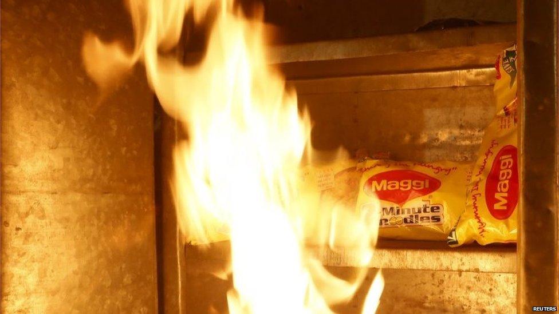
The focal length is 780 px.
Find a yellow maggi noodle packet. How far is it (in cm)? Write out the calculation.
Pixel: (494, 169)
Endpoints: (482, 244), (515, 45)
Span in pixels = sqrt((515 - 482)^2 + (244 - 45)^2) = 202 px
Real span: about 24.0 cm
Distance = focal length * real span / span in pixels = 780 * 24.0 / 202 = 92.7 cm
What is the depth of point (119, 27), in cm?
100.5
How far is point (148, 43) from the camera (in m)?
1.053
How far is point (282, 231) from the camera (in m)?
1.067
